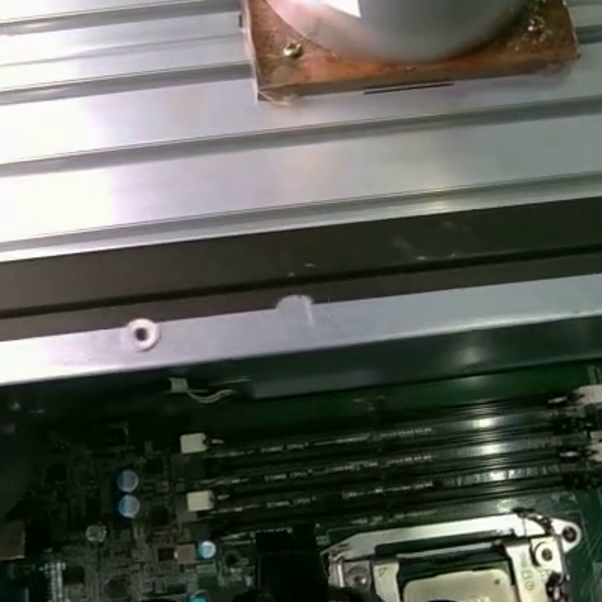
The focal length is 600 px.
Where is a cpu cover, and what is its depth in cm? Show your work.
Position in the image: (435, 535)
Edge pixels: (329, 545), (567, 580)
Apparent size = √((567 - 329)² + (580 - 545)²) = 241 px
Actual size ≈ 8.6 cm
Distance from the camera = focal length · actual size / apparent size = 600 · 8.6 / 241 = 21.4 cm
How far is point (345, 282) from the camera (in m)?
0.089
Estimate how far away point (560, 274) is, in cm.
9.0
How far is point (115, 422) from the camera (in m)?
0.232
